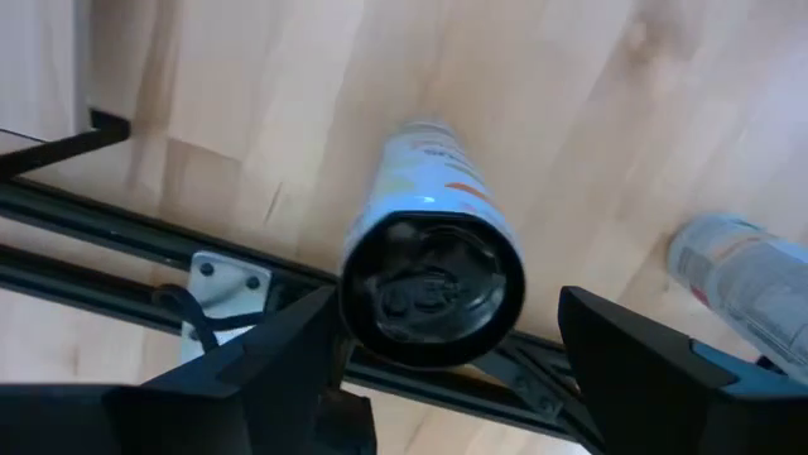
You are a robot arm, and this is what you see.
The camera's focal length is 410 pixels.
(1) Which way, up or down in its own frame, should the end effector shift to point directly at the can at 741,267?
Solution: down
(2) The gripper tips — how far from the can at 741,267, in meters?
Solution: 0.212 m
